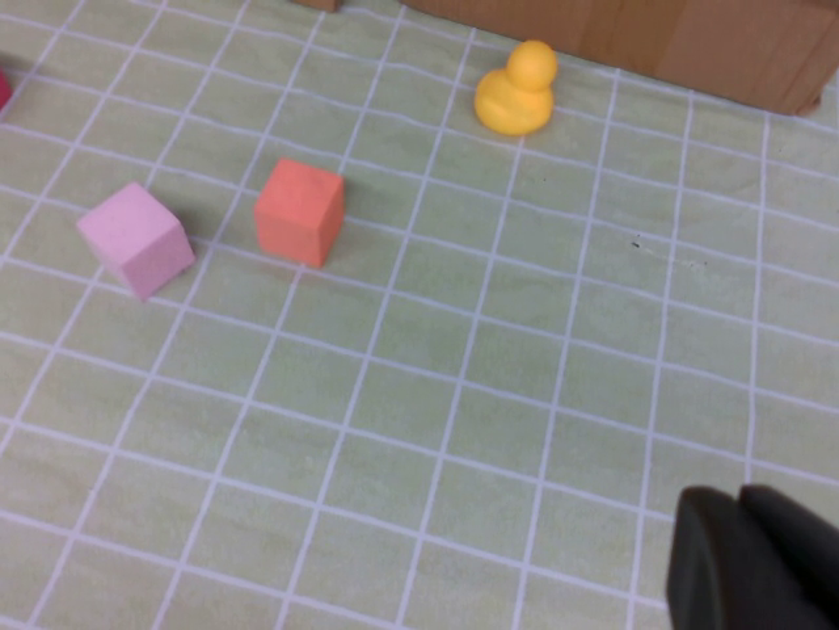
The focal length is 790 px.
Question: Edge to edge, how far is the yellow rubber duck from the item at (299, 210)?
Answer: approx. 11.0 cm

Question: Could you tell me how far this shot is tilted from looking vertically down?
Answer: approx. 31°

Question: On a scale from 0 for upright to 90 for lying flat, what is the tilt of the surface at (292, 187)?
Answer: approx. 88°

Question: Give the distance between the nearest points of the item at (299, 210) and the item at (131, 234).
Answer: approx. 3.3 cm

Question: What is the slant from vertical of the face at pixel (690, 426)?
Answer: approx. 90°

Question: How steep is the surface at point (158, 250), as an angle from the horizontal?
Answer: approx. 87°

